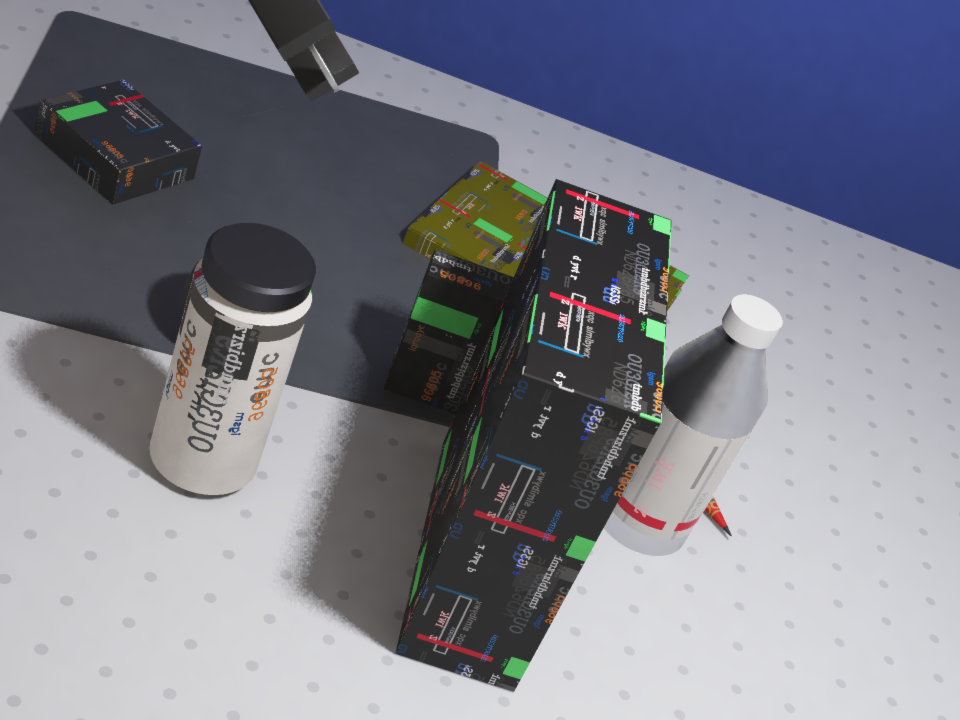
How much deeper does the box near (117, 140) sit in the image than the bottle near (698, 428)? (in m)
0.150 meters
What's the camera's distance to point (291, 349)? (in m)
0.772 meters
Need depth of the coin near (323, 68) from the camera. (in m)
0.511 meters
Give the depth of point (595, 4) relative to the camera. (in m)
1.330 meters
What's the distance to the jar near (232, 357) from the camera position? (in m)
0.755 meters
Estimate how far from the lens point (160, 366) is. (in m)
0.889 meters
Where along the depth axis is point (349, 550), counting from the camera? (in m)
0.828 meters
